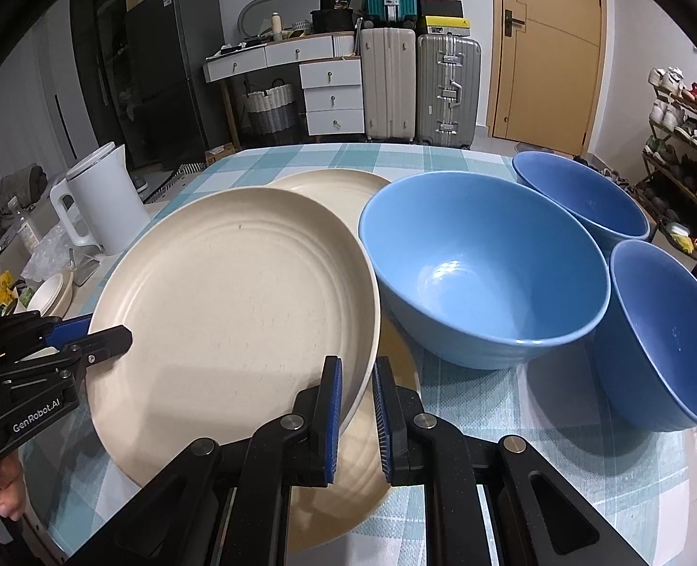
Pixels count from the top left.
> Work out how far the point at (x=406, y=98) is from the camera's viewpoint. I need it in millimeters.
1498 millimeters, roughly.
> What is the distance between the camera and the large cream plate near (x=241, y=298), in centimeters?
The depth is 16.6 centimeters.
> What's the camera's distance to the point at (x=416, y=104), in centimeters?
Close to 153.1 centimeters.
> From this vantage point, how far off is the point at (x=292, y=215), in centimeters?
Depth: 18.9 centimeters.
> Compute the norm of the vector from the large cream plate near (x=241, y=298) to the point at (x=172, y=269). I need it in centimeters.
Looks like 6.6 centimeters.
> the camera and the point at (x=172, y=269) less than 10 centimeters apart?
Nope
